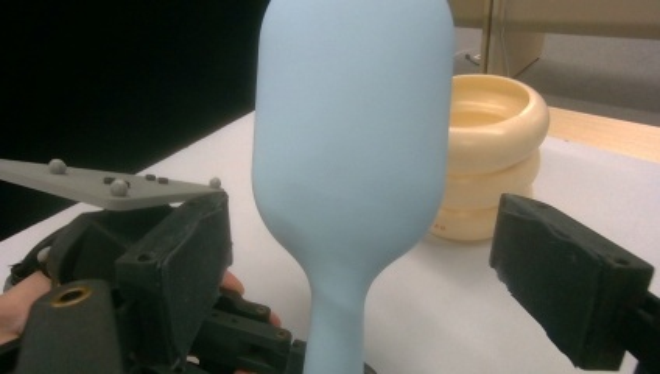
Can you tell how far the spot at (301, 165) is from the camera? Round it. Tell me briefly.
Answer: Maybe 11 cm.
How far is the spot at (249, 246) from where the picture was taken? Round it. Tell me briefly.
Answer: Close to 31 cm.
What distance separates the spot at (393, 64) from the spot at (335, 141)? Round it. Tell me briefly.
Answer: The distance is about 3 cm.
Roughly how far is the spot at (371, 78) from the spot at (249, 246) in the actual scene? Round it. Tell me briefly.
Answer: It's about 24 cm.
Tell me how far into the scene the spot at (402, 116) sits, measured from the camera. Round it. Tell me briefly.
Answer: The depth is 11 cm.
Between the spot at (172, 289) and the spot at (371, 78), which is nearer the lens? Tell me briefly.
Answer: the spot at (172, 289)
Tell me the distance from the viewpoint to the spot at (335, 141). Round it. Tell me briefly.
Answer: About 11 cm.
